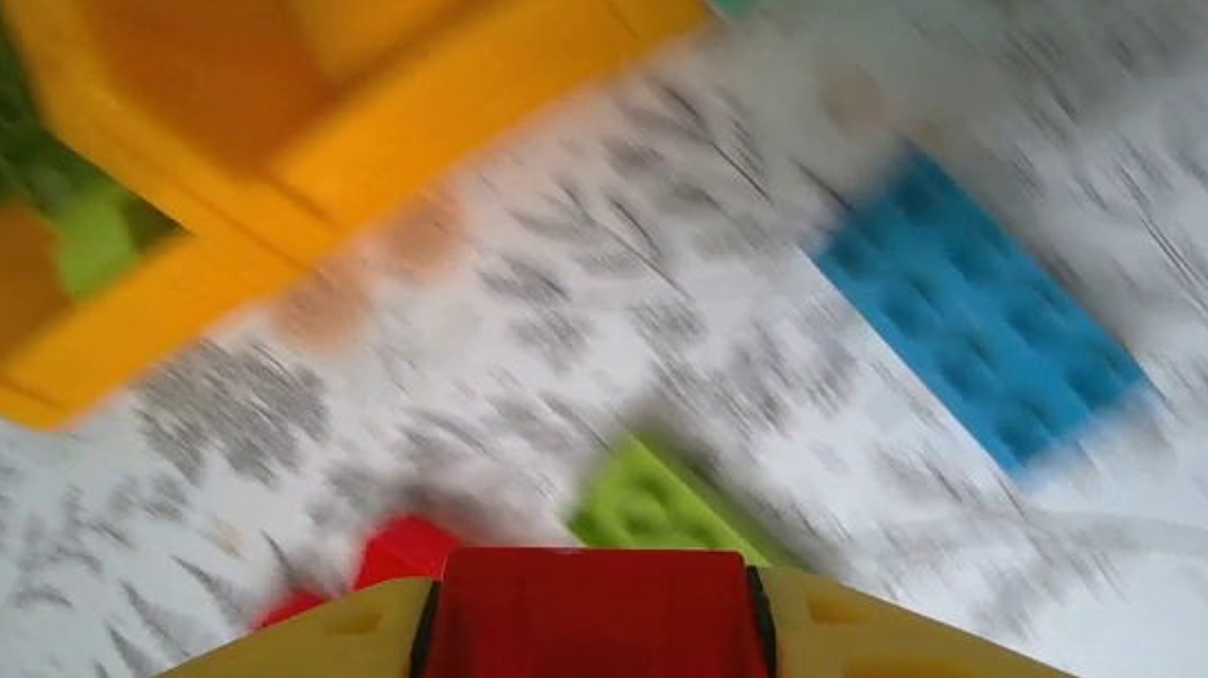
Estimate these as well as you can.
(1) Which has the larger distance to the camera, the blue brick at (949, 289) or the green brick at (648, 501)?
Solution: green brick
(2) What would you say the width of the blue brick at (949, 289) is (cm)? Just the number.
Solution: 3.1
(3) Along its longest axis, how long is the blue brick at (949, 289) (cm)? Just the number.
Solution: 5.9
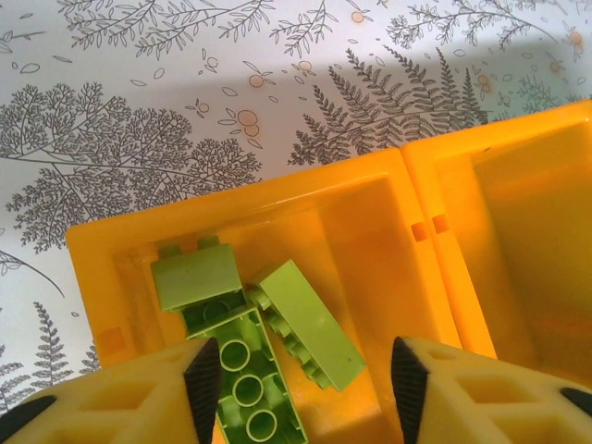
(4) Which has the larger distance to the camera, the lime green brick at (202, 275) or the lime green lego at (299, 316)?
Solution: lime green lego
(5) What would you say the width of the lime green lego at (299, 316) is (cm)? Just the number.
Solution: 2.6
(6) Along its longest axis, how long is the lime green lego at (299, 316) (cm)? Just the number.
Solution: 6.4
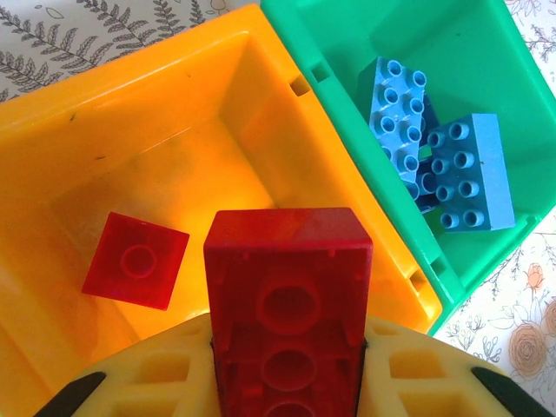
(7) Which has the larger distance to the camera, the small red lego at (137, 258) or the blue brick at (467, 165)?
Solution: blue brick
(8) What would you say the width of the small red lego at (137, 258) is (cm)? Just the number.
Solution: 3.1
